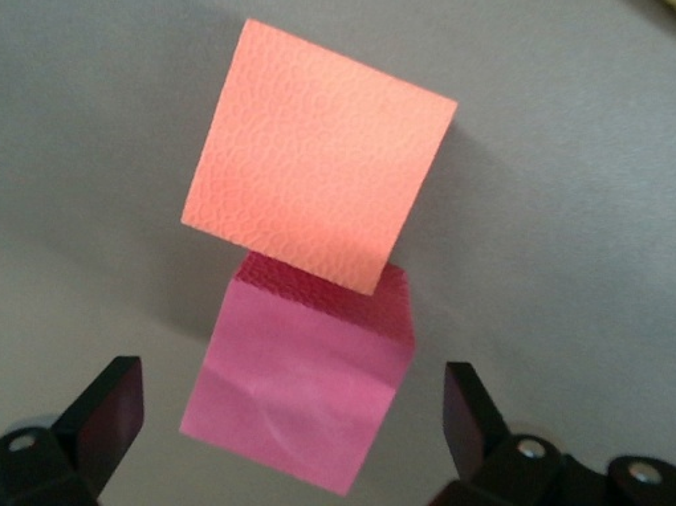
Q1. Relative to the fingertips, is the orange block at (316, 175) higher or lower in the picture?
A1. In the picture, the orange block at (316, 175) appears higher than the fingertips.

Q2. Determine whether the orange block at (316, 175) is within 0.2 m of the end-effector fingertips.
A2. yes

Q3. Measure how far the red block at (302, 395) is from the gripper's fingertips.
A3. I estimate 0.6 cm.

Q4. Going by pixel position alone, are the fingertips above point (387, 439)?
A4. Yes.

